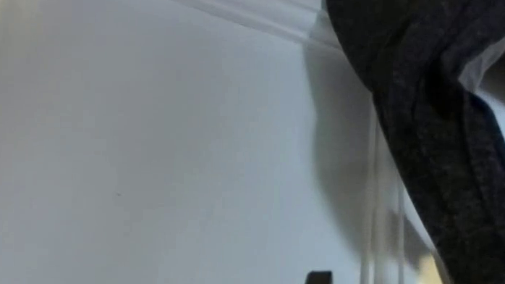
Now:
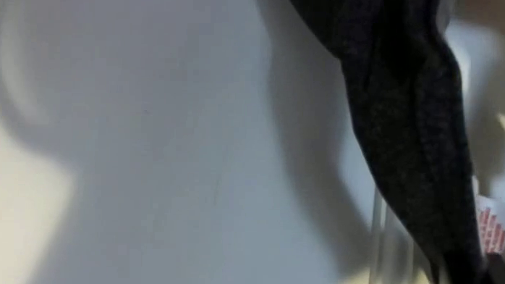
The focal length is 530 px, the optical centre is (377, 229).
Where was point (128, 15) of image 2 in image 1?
[99, 94]
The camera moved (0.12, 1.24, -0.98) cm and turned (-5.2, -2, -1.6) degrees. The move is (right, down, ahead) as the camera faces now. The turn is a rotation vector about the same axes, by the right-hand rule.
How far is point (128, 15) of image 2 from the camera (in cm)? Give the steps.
Match in image 1: (99, 94)
Lens distortion: small
Corrected for the turn = (99, 94) rotated by (5.2, 2, 1.6) degrees = (119, 37)
Disparity in y = 37 - 15 = 22 px
Pixels from centre = 37 - 229 = -192 px
Depth = (focal length * move down - pixels from centre * move ahead) / disparity = (530 * 1.24 - (-192) * (-0.98)) / 22 = (657.2 - 188.16) / 22 = 469.04 / 22 = 21.3 cm
